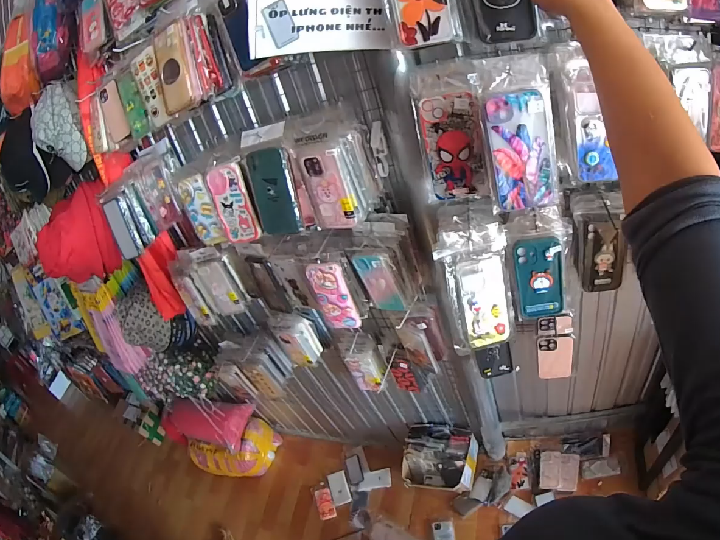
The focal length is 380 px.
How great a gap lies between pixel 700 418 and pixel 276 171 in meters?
0.66

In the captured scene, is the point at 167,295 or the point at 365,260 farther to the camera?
the point at 167,295

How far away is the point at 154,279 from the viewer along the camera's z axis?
100.1 centimetres

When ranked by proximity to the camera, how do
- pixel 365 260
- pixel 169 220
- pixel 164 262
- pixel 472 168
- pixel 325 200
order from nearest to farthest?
pixel 472 168, pixel 325 200, pixel 365 260, pixel 169 220, pixel 164 262

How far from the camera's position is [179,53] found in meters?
0.51

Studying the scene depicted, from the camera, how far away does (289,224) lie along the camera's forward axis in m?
0.68

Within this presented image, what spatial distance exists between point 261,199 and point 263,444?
1.46 metres

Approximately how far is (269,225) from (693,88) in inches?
41.67

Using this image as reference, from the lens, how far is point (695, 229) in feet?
0.51

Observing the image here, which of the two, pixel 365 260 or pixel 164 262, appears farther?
pixel 164 262

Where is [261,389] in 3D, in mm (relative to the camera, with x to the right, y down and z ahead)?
(-361, 413, 1244)

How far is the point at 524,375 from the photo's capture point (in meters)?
1.05

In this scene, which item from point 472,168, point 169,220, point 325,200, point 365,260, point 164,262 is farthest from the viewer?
point 164,262

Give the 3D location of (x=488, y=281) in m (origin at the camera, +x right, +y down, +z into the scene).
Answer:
(0.205, 0.019, 0.572)

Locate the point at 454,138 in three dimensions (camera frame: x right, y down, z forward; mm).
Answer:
(129, -187, 496)

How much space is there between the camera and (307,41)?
479 millimetres

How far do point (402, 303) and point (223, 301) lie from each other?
533mm

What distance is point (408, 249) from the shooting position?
75.5 centimetres

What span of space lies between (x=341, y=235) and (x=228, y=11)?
0.48 m

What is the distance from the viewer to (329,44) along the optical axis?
1.608ft

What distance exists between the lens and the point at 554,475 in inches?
44.67

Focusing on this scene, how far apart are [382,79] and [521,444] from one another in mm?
1446
